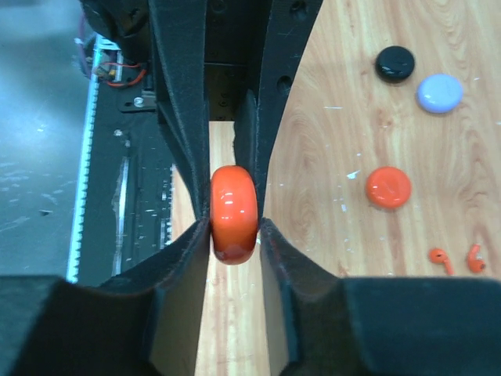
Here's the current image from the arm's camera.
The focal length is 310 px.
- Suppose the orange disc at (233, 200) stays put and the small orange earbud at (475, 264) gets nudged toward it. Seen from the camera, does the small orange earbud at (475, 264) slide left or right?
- left
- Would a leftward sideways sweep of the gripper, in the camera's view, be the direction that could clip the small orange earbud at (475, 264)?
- no
